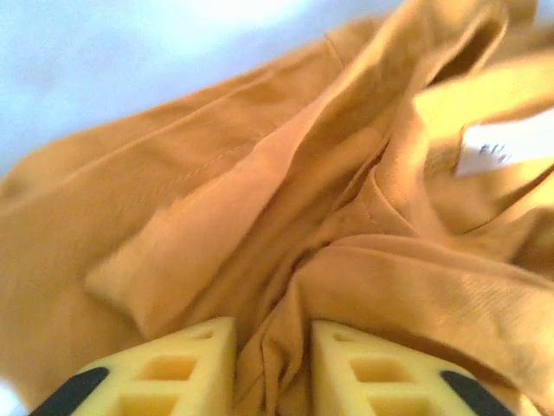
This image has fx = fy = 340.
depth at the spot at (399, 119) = 0.091 m
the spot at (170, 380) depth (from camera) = 0.070 m
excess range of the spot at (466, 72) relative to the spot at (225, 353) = 0.024 m
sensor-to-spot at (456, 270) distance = 0.077 m
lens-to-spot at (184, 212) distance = 0.085 m
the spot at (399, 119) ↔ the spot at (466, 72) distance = 0.030 m
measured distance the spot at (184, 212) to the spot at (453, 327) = 0.067 m
